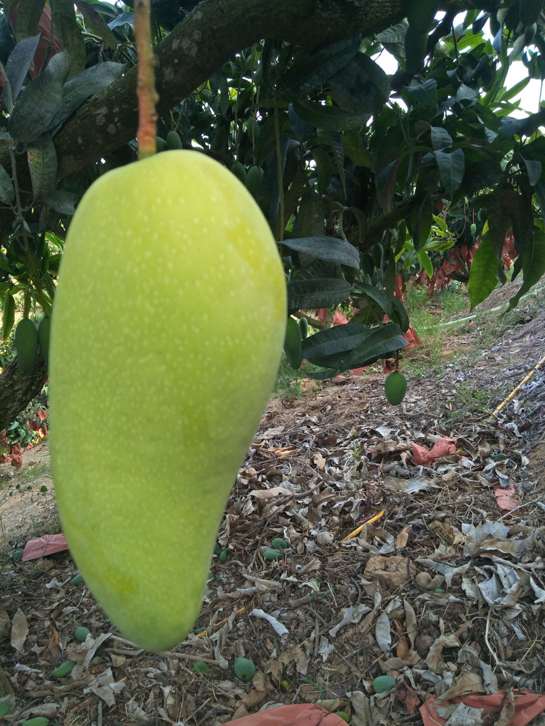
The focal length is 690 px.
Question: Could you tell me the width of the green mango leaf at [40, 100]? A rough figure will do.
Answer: approx. 2 inches

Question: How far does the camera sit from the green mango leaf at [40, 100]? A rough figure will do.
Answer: approx. 42 inches

